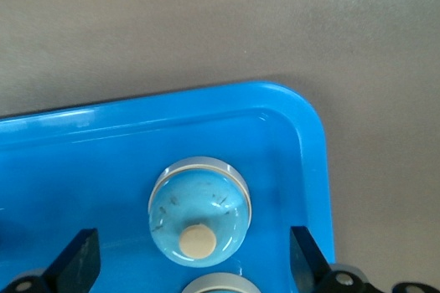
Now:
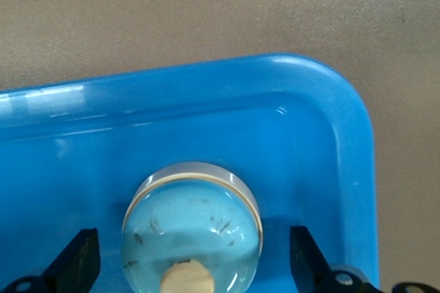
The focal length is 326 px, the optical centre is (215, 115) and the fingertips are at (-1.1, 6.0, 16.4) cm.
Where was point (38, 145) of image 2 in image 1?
[74, 147]
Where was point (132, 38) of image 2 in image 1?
[153, 67]
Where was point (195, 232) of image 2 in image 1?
[202, 205]
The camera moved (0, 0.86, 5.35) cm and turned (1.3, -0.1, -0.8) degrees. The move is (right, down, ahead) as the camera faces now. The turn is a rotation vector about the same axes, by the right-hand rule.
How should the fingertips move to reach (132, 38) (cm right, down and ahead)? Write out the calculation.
Match in image 1: (153, 67)
Lens distortion: small
Without the rotation = (153, 67) rotated by (-1.3, 0.1, 0.8) degrees = (154, 74)
Parallax in y = 74 - 38 = 36 px
Pixels from centre = 74 - 115 = -41 px
Depth = (focal length * move down - pixels from centre * move ahead) / parallax = (326 * 0.86 - (-41) * 5.35) / 36 = (280.36 - (-219.35)) / 36 = 499.71 / 36 = 13.9 cm
Right of the camera = (x - centre x) * depth / focal length = (132 - 215) * 13.9 / 326 = -3.5 cm
Down from the camera = (y - centre y) * depth / focal length = (38 - 115) * 13.9 / 326 = -3.3 cm
Offset = (right, down, depth) - fingertips = (-3.5, -3.3, 13.9) - (-1.1, 6.0, 16.4) = (-2.4, -9.3, -2.5) cm
Between the fingers? no
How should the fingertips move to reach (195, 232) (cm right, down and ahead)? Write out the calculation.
Match in image 1: (202, 205)
Lens distortion: small
Without the rotation = (202, 205) rotated by (-1.3, 0.1, 0.8) degrees = (201, 213)
Parallax in y = 213 - 232 = -19 px
Pixels from centre = 213 - 115 = 98 px
Depth = (focal length * move down - pixels from centre * move ahead) / parallax = (326 * 0.86 - 98 * 5.35) / (-19) = (280.36 - 524.3) / (-19) = -243.94 / (-19) = 12.8 cm
Right of the camera = (x - centre x) * depth / focal length = (195 - 215) * 12.8 / 326 = -0.8 cm
Down from the camera = (y - centre y) * depth / focal length = (232 - 115) * 12.8 / 326 = 4.6 cm
Offset = (right, down, depth) - fingertips = (-0.8, 4.6, 12.8) - (-1.1, 6.0, 16.4) = (0.3, -1.4, -3.6) cm
Between the fingers? maybe
